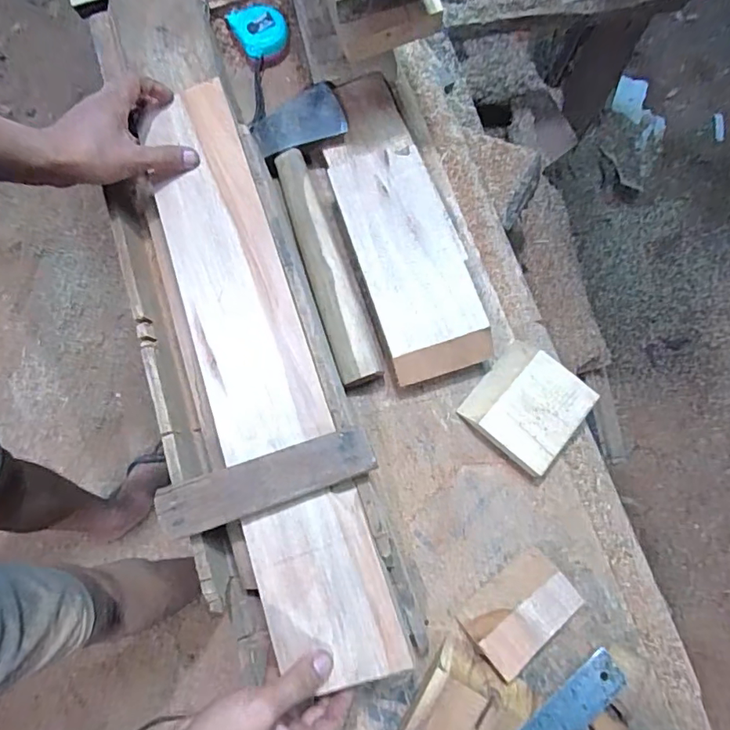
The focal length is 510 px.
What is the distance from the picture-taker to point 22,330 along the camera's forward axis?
1.27 m

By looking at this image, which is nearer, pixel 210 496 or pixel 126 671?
pixel 210 496

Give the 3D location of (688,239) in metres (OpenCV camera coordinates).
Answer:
(0.970, -0.377, 1.525)

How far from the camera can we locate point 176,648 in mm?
1083

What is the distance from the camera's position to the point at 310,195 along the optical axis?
0.58 m

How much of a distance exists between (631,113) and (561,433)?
1.54 metres

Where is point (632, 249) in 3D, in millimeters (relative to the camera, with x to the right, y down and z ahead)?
(802, -347, 1527)

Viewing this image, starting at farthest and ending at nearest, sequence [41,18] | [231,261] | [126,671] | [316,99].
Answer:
[41,18] > [126,671] > [316,99] > [231,261]

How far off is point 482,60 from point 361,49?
71.2 centimetres

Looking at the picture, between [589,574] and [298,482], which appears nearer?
[298,482]

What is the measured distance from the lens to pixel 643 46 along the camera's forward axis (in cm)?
162.2

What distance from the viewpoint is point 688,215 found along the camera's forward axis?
1.54 metres

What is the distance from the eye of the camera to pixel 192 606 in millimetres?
1101

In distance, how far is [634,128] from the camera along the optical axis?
1.61 meters

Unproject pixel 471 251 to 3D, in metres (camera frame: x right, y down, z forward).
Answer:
(0.125, -0.134, 0.597)

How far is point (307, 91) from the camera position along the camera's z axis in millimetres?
633

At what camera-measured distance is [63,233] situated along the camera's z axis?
1314 millimetres

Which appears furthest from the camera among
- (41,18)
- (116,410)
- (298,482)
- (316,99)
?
(41,18)

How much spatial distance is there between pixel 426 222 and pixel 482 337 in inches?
5.58

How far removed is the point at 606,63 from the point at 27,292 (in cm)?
149.0

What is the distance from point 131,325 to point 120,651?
0.73 m

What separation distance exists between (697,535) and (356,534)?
1.30 meters

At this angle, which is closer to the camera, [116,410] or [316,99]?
[316,99]
